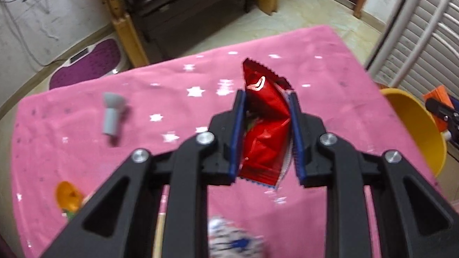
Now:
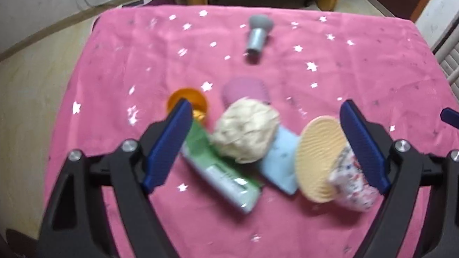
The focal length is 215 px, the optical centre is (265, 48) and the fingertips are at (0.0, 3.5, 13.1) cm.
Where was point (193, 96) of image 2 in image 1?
[67, 188]
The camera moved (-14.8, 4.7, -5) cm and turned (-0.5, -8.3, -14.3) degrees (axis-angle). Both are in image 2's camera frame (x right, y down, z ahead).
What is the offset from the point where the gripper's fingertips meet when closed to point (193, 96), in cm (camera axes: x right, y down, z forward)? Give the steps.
Same point in image 1: (67, 188)
Lens distortion: too large to triangulate
Estimated depth ≈ 19.6 cm
Right of the camera ≈ -7.0 cm
Down from the camera ≈ 4.6 cm
Offset = (right, down, depth) - fingertips = (-7.0, 4.6, 19.6) - (0.0, 3.5, 13.1) = (-7.0, 1.1, 6.5) cm
Between the fingers? no
